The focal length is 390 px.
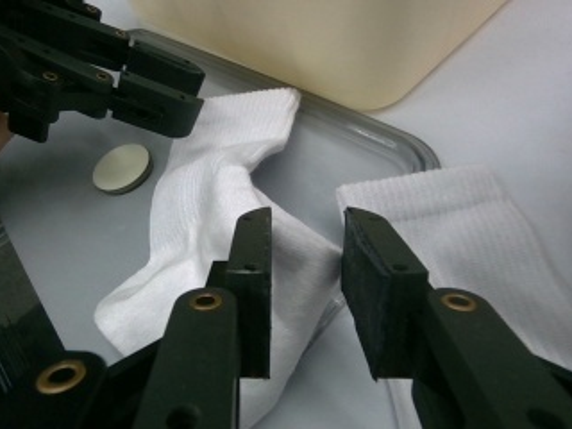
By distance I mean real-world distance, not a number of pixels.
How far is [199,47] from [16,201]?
0.17 metres

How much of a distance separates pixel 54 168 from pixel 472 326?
0.836ft

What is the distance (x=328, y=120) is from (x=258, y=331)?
0.16 m

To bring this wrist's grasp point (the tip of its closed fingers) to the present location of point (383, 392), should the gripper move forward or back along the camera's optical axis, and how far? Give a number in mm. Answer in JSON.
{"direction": "forward", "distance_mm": 20}

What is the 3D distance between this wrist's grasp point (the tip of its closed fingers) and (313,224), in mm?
65

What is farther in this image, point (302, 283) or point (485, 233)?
point (485, 233)

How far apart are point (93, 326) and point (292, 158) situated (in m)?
0.12

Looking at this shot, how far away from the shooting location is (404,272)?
0.240 ft

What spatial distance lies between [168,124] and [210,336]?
0.15 metres

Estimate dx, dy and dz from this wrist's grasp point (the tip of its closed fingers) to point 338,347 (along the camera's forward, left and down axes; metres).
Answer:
(0.031, -0.014, 0.043)

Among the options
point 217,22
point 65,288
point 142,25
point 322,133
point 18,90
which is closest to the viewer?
point 18,90

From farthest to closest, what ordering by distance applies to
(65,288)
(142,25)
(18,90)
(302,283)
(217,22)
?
(142,25), (217,22), (65,288), (18,90), (302,283)

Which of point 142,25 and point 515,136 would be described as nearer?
point 515,136

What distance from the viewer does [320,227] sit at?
0.575ft

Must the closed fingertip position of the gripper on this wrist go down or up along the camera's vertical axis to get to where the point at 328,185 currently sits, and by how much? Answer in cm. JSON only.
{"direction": "up", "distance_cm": 2.1}

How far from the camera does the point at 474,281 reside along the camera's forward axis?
0.14 m

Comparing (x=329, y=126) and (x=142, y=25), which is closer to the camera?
(x=329, y=126)

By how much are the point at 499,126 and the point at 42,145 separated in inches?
11.00

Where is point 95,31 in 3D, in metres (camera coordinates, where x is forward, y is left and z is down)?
(0.196, 0.098, -0.095)

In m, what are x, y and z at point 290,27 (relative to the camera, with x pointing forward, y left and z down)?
(0.202, -0.002, -0.098)

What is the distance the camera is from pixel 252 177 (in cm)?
20.2

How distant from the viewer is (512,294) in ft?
0.47

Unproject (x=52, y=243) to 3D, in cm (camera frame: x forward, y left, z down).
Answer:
(20.2, 12.4, 1.6)

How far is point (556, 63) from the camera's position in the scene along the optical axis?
210 millimetres

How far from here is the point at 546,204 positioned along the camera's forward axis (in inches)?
6.39

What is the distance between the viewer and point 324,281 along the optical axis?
0.11m

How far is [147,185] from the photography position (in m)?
0.21
